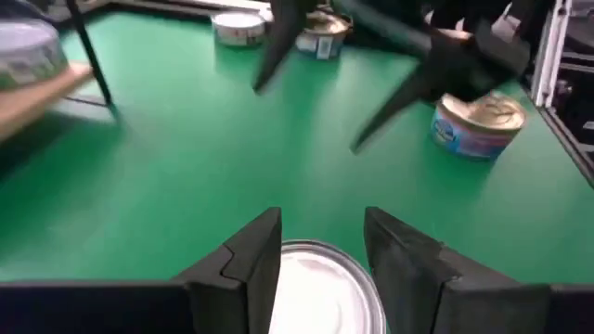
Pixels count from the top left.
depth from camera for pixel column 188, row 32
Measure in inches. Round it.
Approximately 19 in.
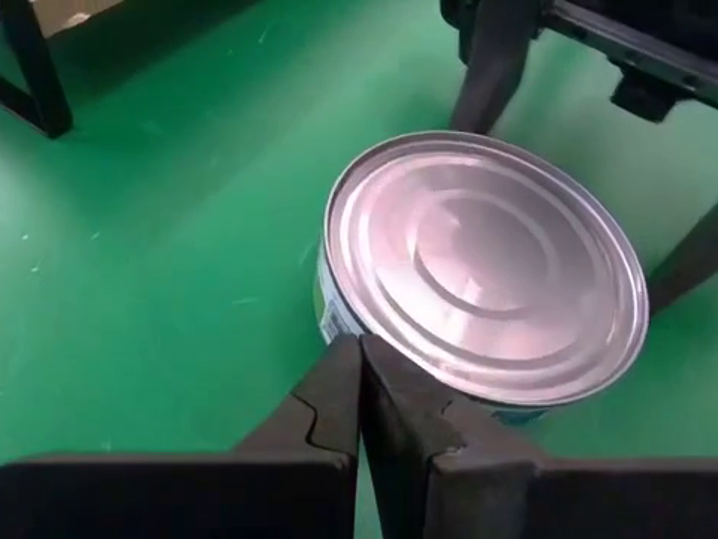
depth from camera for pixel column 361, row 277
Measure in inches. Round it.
Approximately 4 in.
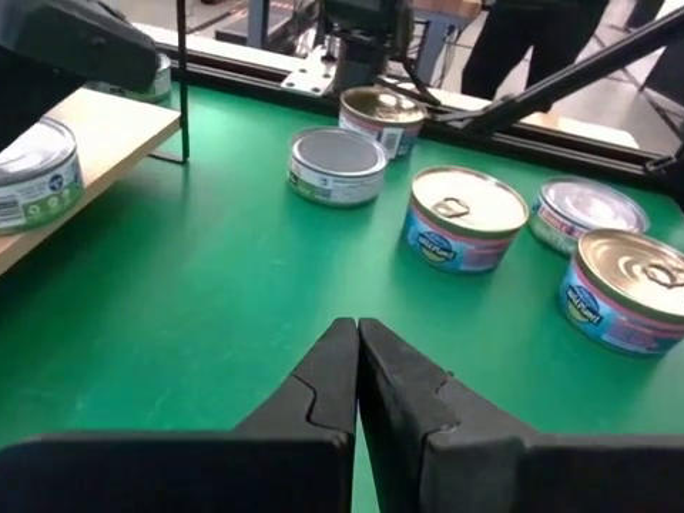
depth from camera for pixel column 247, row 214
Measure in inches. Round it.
Approximately 14 in.
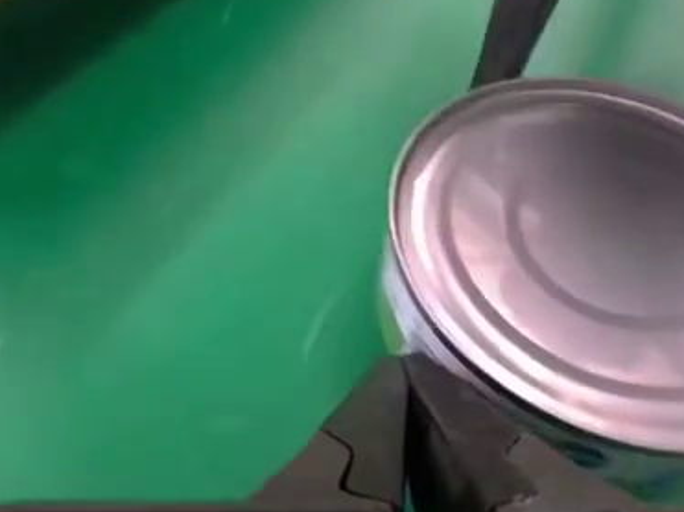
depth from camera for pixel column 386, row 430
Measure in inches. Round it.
Approximately 3 in.
